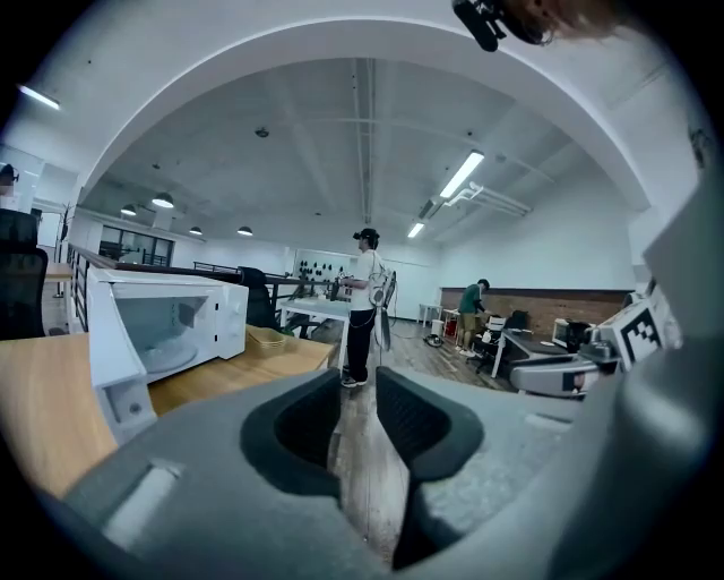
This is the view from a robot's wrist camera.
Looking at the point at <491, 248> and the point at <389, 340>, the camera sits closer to the point at <389, 340>.
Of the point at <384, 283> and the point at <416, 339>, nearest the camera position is the point at <384, 283>.
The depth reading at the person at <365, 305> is 1.64 metres.
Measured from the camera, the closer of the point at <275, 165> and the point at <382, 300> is the point at <382, 300>.
